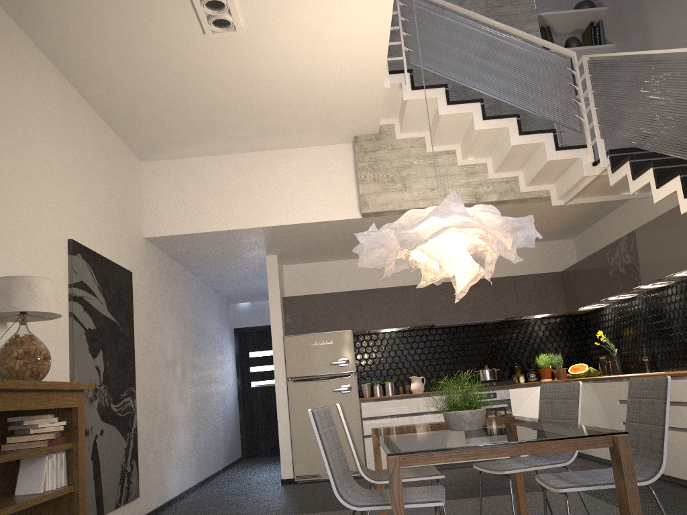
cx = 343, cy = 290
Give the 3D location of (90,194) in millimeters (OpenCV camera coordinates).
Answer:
(-2061, -782, 4833)

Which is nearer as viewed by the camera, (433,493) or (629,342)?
(433,493)

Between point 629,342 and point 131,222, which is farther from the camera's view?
point 629,342

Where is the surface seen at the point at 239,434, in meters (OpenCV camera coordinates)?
(-1.79, 2.50, 10.28)

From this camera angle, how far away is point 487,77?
5.20 meters

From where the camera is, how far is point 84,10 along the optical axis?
3.82m

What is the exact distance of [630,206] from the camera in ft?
20.9

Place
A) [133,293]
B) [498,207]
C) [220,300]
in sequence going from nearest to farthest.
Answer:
[133,293] < [498,207] < [220,300]

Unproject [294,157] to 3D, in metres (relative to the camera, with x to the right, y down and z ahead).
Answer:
(-0.51, -1.39, 6.22)

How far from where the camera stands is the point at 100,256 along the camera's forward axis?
4.84 meters

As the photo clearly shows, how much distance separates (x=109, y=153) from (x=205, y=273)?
285 centimetres

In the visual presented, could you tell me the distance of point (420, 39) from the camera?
5.26 metres

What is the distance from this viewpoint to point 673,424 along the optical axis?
4784 millimetres

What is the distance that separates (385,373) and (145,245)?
3385 millimetres

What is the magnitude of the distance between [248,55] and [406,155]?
6.84 feet

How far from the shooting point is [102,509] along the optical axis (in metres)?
4.44

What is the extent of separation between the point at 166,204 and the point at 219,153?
768 millimetres

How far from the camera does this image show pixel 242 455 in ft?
33.7

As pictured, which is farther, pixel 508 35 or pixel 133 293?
pixel 133 293

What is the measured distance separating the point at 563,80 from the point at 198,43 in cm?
310

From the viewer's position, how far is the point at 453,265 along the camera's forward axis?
3.25 meters

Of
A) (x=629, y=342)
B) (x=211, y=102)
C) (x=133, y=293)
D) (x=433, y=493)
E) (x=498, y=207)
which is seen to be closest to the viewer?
(x=433, y=493)

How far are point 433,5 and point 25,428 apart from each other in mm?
4661
